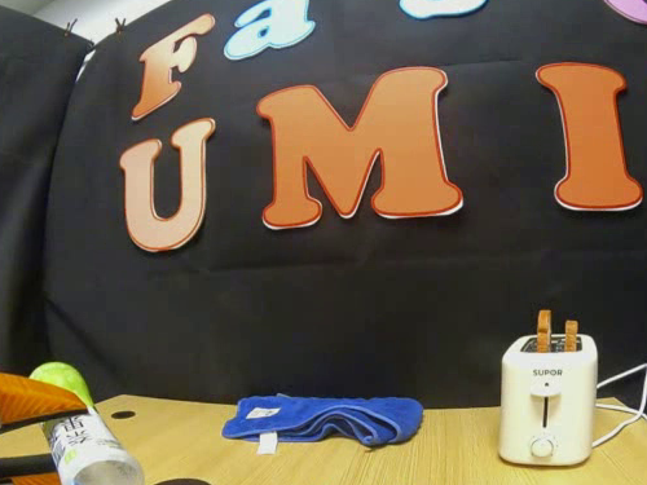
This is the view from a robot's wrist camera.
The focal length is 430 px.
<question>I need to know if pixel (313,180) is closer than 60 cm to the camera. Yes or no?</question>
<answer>no</answer>
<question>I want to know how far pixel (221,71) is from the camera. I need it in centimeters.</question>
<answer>87.8 cm</answer>
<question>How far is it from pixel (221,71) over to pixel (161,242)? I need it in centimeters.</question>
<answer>46.9 cm</answer>
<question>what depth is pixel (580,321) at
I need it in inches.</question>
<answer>21.6 in</answer>
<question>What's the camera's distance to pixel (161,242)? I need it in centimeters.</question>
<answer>89.8 cm</answer>
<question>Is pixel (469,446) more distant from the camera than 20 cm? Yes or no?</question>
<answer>yes</answer>
